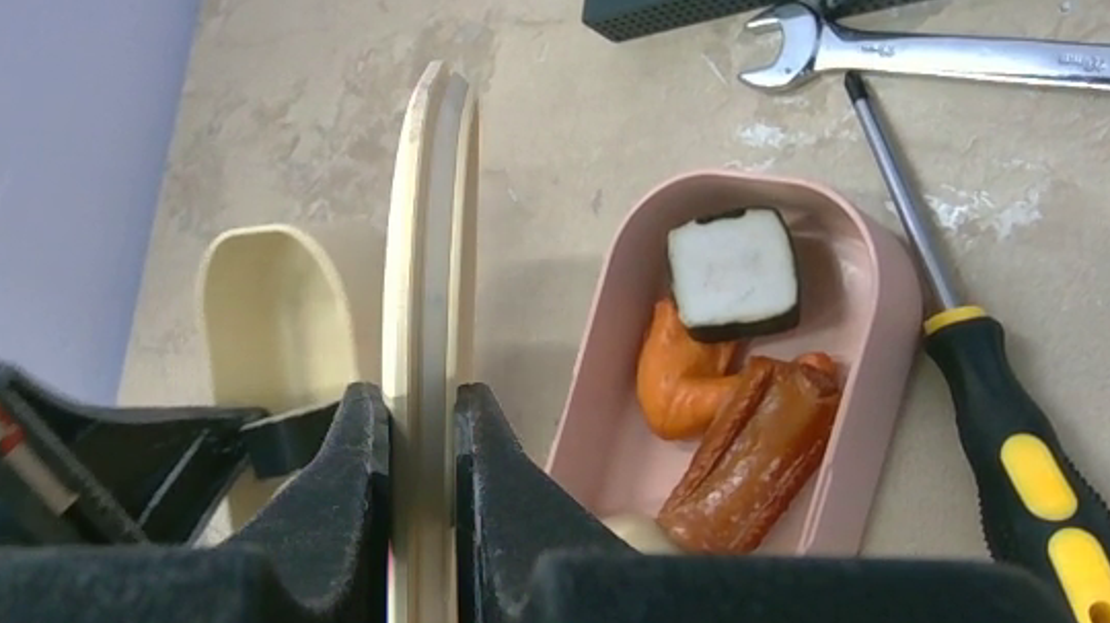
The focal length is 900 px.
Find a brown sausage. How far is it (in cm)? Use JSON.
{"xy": [757, 459], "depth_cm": 28.7}
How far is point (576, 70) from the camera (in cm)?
42.1
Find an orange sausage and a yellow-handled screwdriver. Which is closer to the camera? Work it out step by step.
Orange sausage: at (685, 383), depth ≈ 31.1 cm
Yellow-handled screwdriver: at (1053, 535), depth ≈ 22.1 cm
Compare the depths: 22.1 < 31.1
Closer: yellow-handled screwdriver
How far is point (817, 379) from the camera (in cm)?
28.2
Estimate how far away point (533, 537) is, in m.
0.08
